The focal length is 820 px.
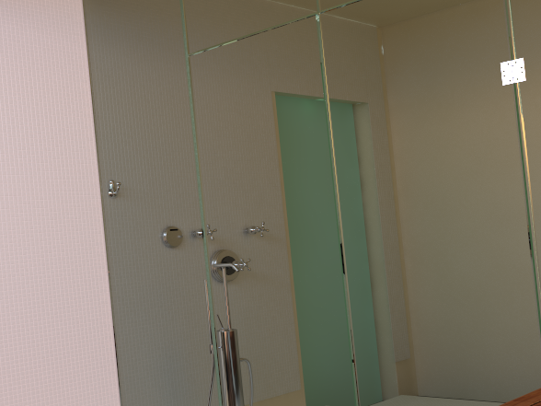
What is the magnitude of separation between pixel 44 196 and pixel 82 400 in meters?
0.91

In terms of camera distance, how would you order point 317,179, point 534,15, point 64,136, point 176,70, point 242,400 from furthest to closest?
point 64,136, point 176,70, point 242,400, point 317,179, point 534,15

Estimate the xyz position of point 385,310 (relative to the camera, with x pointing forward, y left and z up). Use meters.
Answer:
(2.70, -0.38, -0.36)

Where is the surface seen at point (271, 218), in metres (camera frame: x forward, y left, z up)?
(3.03, 0.00, -0.06)

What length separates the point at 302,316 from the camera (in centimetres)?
295

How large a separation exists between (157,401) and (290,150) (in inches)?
52.0

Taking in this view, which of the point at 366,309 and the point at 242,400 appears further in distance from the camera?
the point at 242,400

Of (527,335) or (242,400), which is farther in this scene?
(242,400)

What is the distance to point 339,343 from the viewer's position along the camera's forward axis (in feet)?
9.32

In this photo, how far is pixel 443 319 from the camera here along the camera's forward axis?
2558 mm

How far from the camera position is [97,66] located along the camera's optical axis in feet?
12.3

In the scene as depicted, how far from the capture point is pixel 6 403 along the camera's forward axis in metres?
3.30

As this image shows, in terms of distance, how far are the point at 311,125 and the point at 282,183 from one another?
0.24m

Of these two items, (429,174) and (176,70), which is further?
(176,70)

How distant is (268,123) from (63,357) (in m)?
1.40

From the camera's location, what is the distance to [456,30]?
8.26 ft

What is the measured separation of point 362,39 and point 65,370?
1.91m

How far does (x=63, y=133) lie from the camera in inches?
143

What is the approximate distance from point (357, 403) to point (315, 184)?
2.55 ft

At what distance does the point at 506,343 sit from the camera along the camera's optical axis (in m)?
2.42

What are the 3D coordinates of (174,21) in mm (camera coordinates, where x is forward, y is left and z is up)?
(3388, 397, 747)

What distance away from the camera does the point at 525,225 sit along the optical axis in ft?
7.77

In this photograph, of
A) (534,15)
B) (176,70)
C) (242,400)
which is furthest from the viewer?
(176,70)
